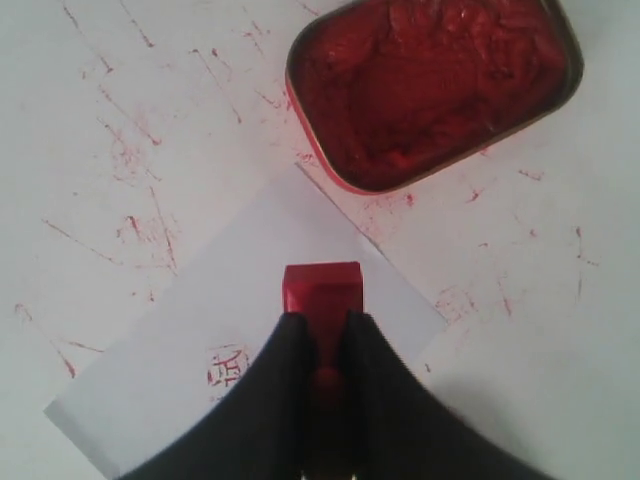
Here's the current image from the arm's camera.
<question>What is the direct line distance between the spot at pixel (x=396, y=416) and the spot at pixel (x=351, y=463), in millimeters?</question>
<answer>roughly 37 millimeters</answer>
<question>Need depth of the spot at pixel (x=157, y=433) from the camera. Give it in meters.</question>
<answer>roughly 0.222 meters</answer>
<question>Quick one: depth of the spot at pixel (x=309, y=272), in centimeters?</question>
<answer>roughly 11.9 centimeters</answer>
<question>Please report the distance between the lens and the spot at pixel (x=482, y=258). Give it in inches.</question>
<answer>roughly 9.7 inches</answer>
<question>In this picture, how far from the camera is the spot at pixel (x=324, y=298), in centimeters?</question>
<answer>roughly 11.3 centimeters</answer>
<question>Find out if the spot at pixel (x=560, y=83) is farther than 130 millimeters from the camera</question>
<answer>yep</answer>
